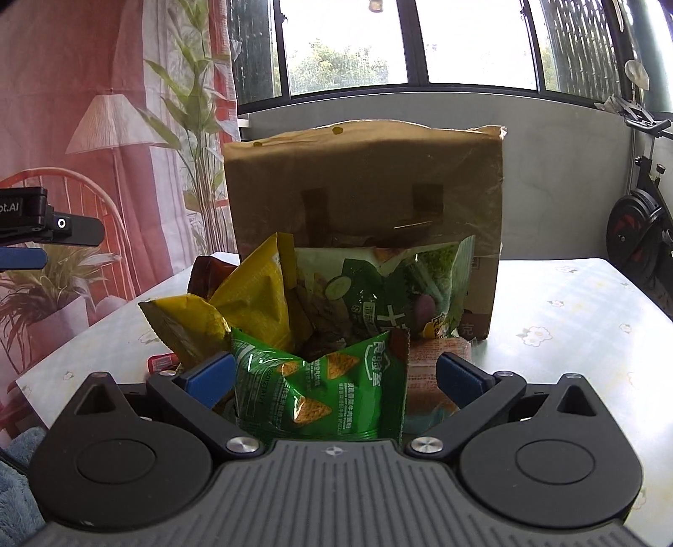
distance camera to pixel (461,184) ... 26.2 cm.
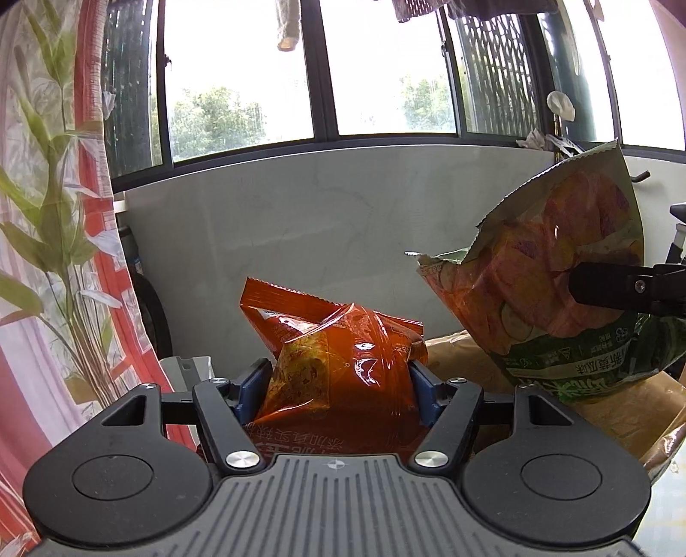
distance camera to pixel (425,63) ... 133.1 cm.
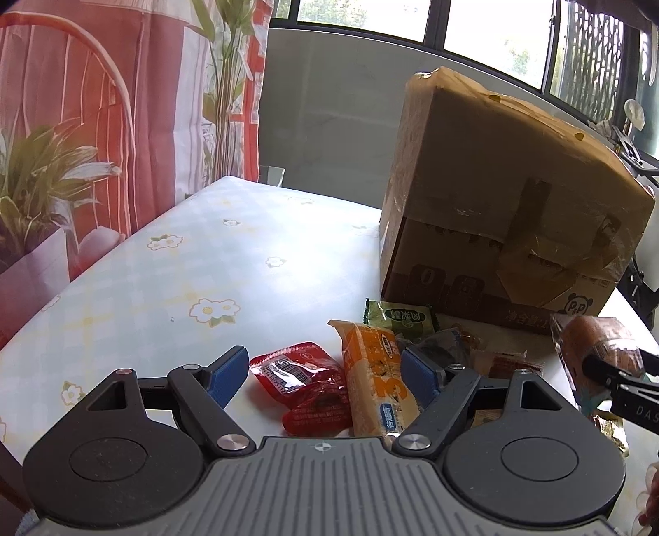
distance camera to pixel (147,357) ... 20.9 cm.
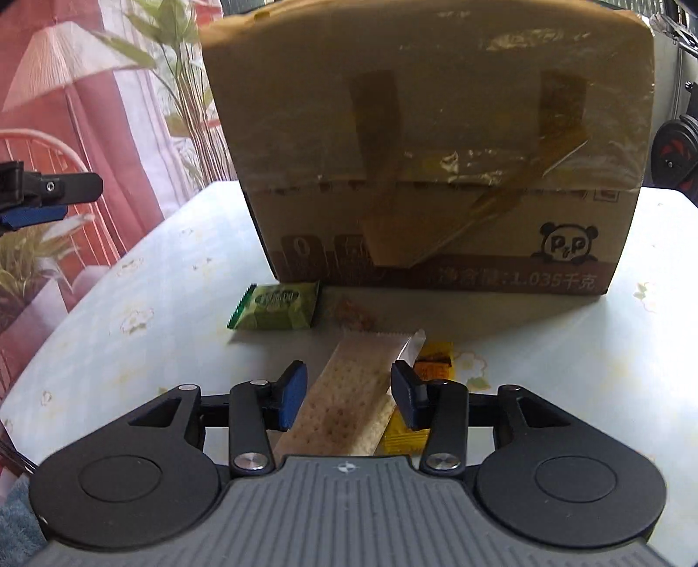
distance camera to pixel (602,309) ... 19.9 cm.
